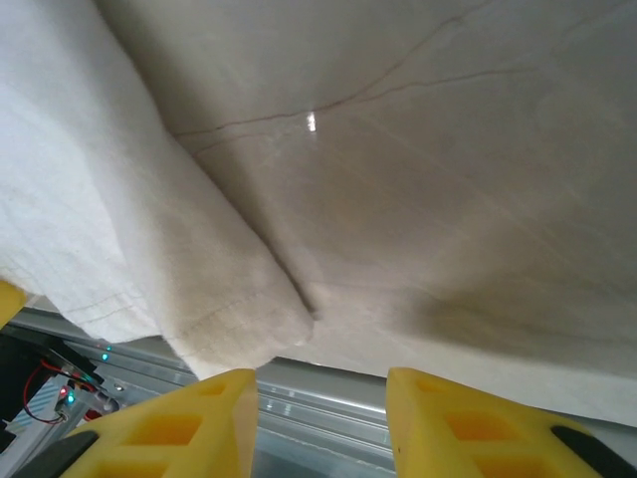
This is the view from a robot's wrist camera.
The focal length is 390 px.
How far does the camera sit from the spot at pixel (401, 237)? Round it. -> ~8 centimeters
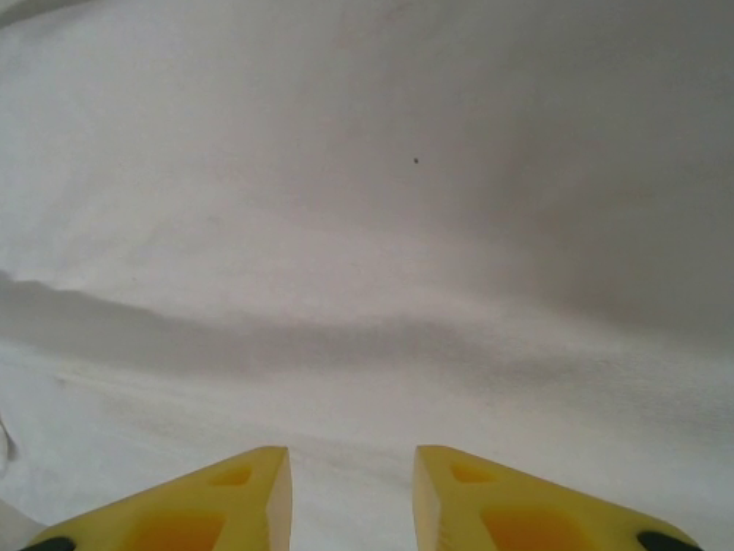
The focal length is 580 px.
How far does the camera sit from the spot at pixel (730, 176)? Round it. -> ~9 centimeters
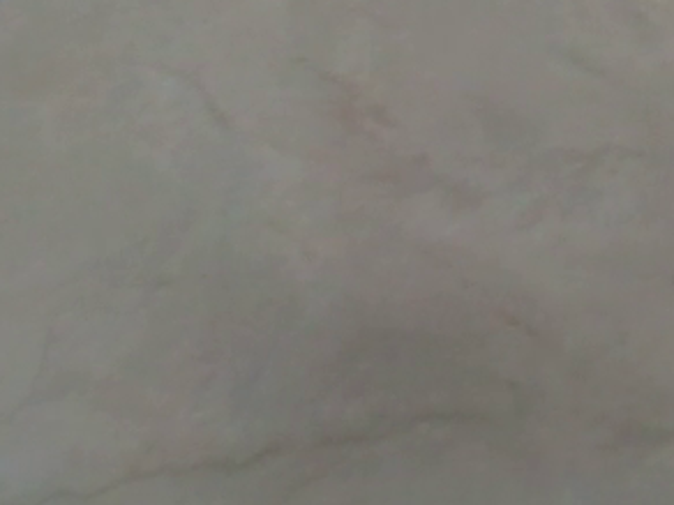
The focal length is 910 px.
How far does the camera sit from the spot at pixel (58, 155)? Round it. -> ~26 centimeters
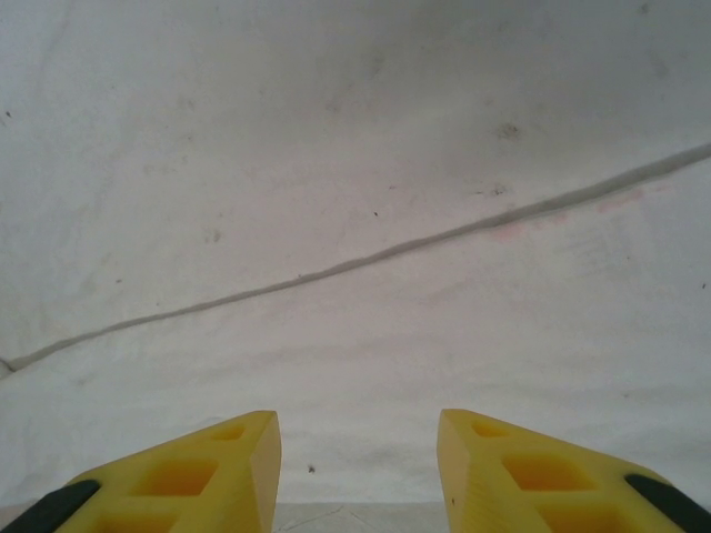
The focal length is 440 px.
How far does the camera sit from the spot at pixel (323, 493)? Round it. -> ~23 centimeters
